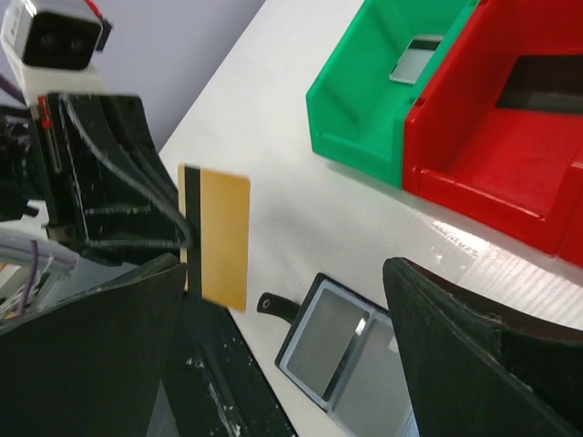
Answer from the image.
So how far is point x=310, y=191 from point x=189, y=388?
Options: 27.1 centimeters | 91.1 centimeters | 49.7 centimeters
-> 27.1 centimeters
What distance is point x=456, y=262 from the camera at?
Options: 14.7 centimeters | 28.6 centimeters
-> 28.6 centimeters
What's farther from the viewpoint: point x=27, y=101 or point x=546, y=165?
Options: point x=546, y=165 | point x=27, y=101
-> point x=546, y=165
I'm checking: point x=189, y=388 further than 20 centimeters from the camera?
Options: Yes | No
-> Yes
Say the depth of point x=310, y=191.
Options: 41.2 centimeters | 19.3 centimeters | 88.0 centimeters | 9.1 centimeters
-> 41.2 centimeters
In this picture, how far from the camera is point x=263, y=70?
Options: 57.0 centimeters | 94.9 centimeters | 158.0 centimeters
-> 57.0 centimeters
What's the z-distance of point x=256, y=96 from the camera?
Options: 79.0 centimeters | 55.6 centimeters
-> 55.6 centimeters
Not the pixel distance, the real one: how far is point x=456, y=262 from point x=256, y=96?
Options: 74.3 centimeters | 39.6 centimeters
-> 39.6 centimeters
